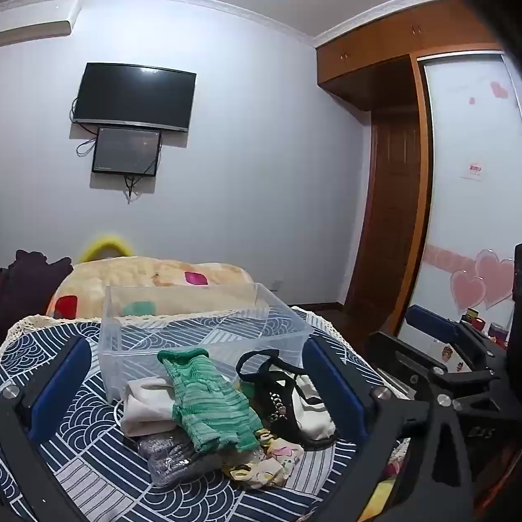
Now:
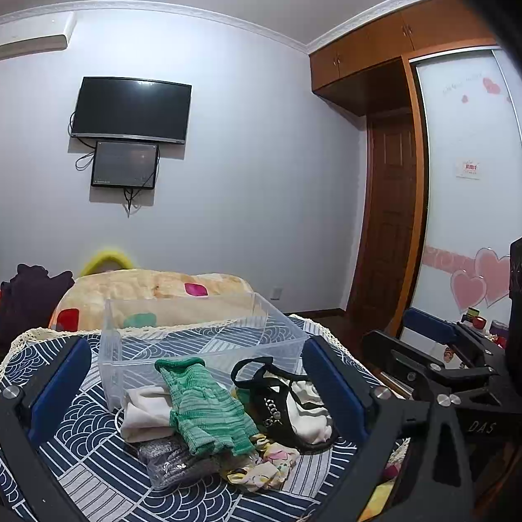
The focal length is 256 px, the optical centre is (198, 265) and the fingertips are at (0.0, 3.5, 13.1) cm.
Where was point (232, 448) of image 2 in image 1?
[237, 444]
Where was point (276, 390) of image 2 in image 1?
[282, 384]
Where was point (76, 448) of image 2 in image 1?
[73, 441]
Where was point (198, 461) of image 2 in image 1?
[201, 457]
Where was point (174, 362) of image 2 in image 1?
[178, 353]
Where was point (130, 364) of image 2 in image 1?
[130, 354]
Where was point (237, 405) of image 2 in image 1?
[241, 399]
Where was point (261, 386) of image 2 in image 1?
[267, 380]
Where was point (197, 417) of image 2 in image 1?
[201, 411]
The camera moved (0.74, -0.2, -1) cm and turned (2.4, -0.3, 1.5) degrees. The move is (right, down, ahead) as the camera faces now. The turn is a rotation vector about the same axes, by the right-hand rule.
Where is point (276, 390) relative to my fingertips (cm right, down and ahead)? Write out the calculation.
Match in image 1: (282, 384)
Lens distortion: noticeable, but triangulation still works here
With the camera's turn undone = (282, 384) rotated by (-2.4, 0.3, -1.5) degrees = (289, 395)
Disparity in x = 289 − 276 = 13 px
Pixels from centre = 289 − 198 = 91 px
Depth = (focal length × move right − pixels from centre × move ahead) ÷ disparity = (256 × 0.74 − 91 × (-1)) ÷ 13 = (189.44 − (-91)) ÷ 13 = 280.44 ÷ 13 = 21.6 cm
Right of the camera ≈ 7.5 cm
Down from the camera ≈ 12.0 cm
From the fingertips = (right, down, depth) − fingertips = (7.5, 12.0, 21.6) − (0.0, 3.5, 13.1) = (7.5, 8.5, 8.5) cm
Would closing now pinch that exact spot? no
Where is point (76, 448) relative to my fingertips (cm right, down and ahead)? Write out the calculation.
Match in image 1: (73, 441)
Lens distortion: too large to triangulate
Depth ≈ 18.9 cm
Right of the camera ≈ -12.5 cm
Down from the camera ≈ 18.7 cm
From the fingertips = (right, down, depth) − fingertips = (-12.5, 18.7, 18.9) − (0.0, 3.5, 13.1) = (-12.5, 15.2, 5.8) cm
Would closing now pinch that exact spot? no
